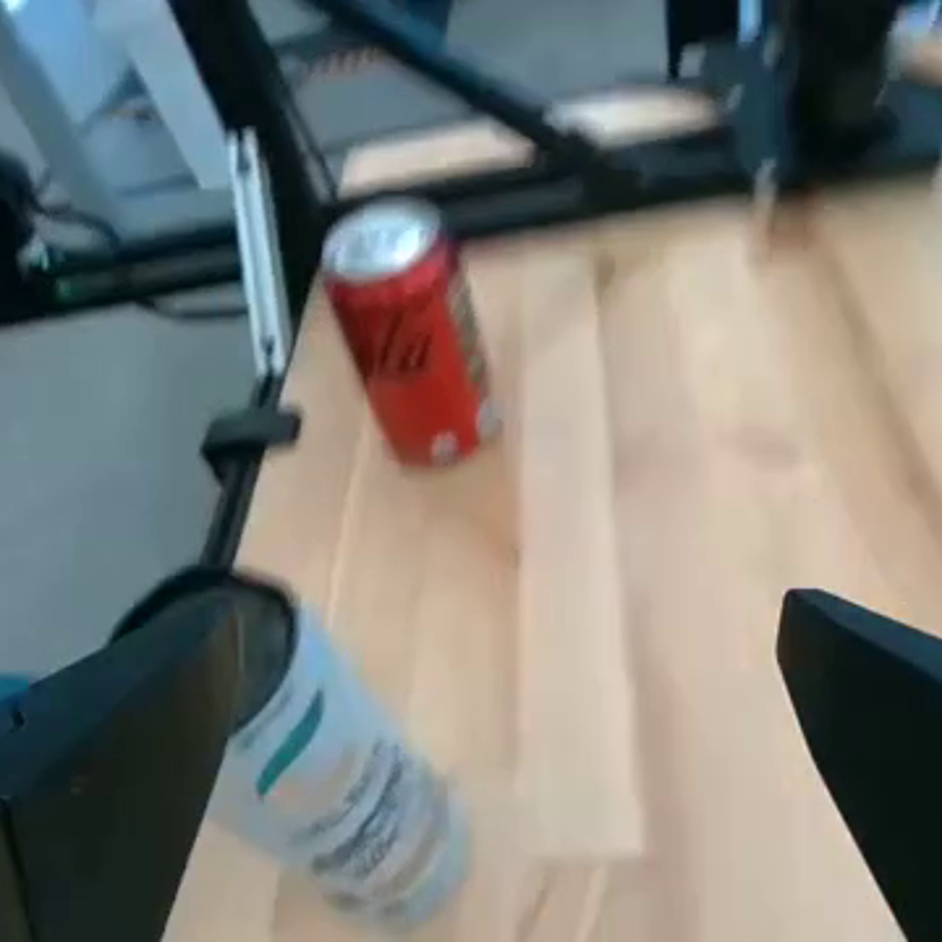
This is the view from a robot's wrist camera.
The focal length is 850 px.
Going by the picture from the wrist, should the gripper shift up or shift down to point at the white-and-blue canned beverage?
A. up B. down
B. down
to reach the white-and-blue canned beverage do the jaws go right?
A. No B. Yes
A. No
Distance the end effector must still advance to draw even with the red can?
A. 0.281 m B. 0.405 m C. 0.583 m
A. 0.281 m
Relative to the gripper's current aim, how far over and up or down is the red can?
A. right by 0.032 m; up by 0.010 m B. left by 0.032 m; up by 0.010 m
B. left by 0.032 m; up by 0.010 m
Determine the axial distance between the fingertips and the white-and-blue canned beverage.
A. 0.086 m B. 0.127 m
A. 0.086 m
